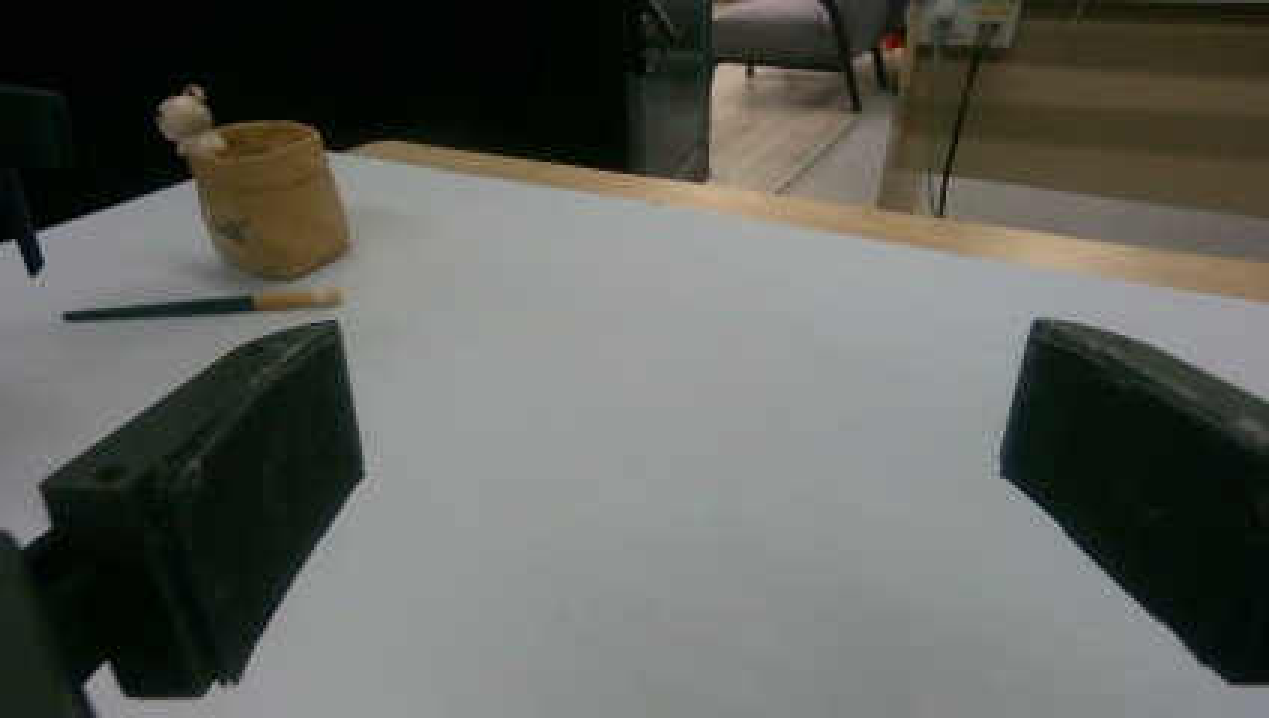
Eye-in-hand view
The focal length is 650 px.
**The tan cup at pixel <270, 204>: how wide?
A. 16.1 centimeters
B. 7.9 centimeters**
B.

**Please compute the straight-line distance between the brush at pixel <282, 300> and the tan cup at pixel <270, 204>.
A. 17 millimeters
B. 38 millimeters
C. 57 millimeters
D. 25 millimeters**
C.

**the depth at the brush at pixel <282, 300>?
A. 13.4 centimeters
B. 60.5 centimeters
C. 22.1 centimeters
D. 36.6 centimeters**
D.

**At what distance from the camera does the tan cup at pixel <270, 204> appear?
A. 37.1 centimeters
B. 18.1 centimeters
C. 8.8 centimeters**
A.

